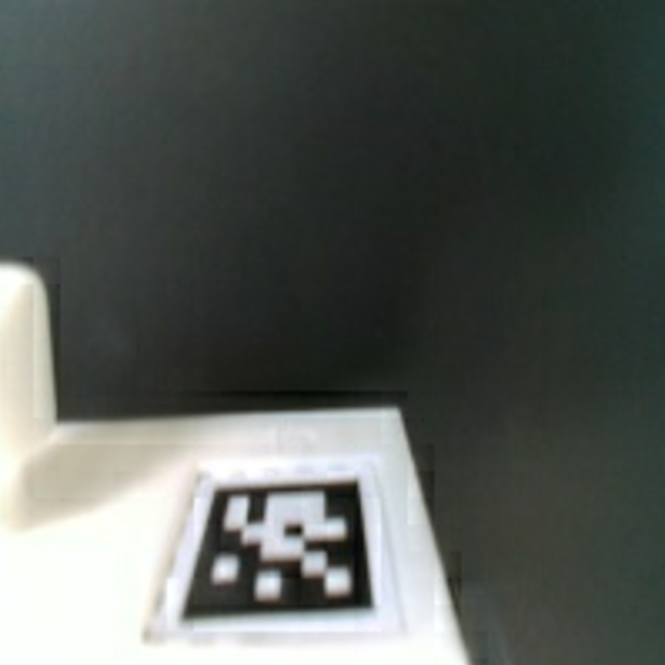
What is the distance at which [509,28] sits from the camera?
102mm

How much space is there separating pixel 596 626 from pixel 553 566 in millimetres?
14

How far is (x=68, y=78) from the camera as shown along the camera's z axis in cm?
9.9

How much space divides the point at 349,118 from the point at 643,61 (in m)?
0.058

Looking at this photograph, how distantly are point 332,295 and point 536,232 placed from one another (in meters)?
0.042

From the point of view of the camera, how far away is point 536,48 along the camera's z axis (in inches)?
4.05

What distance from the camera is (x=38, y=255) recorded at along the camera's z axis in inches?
4.05

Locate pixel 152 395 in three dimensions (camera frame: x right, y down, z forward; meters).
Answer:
(-0.037, 0.007, 0.108)

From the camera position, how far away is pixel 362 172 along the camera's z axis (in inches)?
4.10

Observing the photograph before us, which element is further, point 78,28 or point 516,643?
point 516,643

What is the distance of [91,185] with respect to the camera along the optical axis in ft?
0.334

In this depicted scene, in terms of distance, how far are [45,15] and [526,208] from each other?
0.309 feet

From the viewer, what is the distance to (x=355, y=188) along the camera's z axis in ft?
0.343

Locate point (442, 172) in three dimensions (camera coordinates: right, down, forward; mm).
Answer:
(22, -18, 105)

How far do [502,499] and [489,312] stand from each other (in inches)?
0.94

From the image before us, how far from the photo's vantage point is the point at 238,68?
3.96 inches

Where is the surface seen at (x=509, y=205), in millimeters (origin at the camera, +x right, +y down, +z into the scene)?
(36, -14, 106)

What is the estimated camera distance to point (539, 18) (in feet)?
0.335
